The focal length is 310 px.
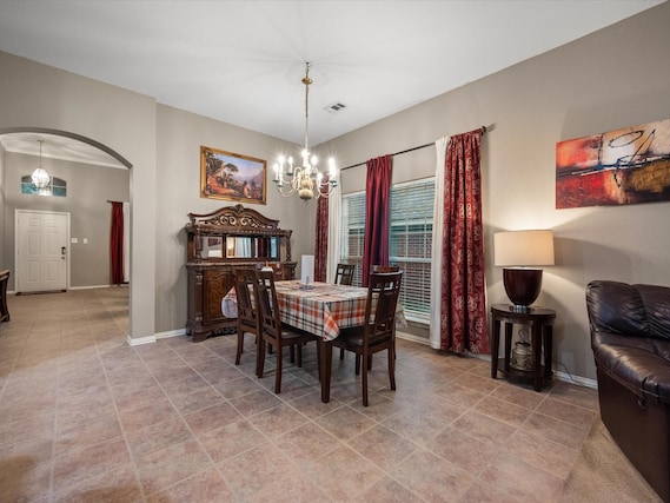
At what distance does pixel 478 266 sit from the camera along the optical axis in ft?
10.8

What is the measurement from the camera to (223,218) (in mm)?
4514

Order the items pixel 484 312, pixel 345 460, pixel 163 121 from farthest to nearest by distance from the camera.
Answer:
pixel 163 121 → pixel 484 312 → pixel 345 460

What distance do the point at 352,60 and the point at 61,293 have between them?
8.41 m

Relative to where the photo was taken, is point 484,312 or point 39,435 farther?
point 484,312

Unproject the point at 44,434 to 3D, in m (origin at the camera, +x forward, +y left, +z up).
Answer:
(1.96, 1.83, -1.15)

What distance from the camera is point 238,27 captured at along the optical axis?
270 centimetres

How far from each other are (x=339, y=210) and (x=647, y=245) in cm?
360

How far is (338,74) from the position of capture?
340 cm

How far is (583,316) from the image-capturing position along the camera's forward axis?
270 centimetres

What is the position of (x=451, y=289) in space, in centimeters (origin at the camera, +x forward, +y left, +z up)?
(345, -132, -42)

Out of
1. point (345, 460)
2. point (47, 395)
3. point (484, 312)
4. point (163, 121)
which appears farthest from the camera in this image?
point (163, 121)

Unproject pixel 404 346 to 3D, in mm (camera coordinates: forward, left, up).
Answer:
(3823, -869, -1188)

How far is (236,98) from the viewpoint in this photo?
3.96m

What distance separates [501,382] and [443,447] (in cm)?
127

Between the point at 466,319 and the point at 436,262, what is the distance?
0.73 meters

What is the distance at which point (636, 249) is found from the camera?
2.45 m

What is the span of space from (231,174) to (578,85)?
4.31 m

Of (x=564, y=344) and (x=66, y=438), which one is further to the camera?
(x=564, y=344)

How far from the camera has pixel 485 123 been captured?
3369 millimetres

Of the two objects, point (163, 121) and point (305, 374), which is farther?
point (163, 121)

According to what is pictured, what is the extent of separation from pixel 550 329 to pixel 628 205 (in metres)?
1.19

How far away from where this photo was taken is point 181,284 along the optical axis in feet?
14.1
